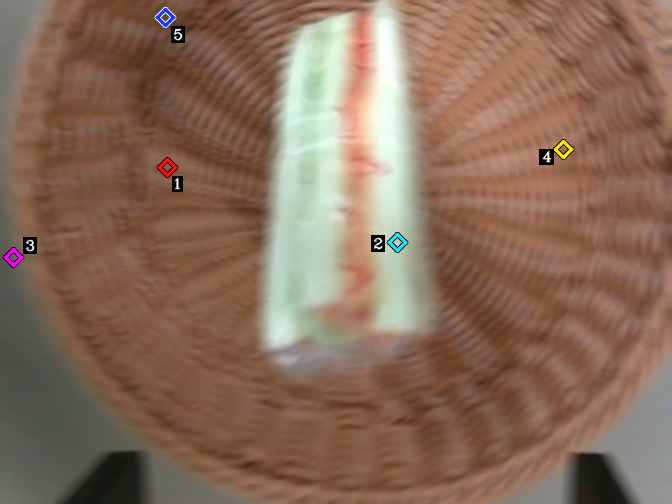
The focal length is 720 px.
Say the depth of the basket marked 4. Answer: Maybe 31.7 centimetres.
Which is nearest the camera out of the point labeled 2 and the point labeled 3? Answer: Should be the point labeled 2.
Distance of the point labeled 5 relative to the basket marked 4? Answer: 18.7 centimetres or so.
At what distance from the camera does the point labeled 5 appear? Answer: 32.6 centimetres from the camera.
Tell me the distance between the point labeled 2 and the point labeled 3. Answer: My estimate is 23.5 centimetres.
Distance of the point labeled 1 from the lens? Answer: About 35.3 centimetres.
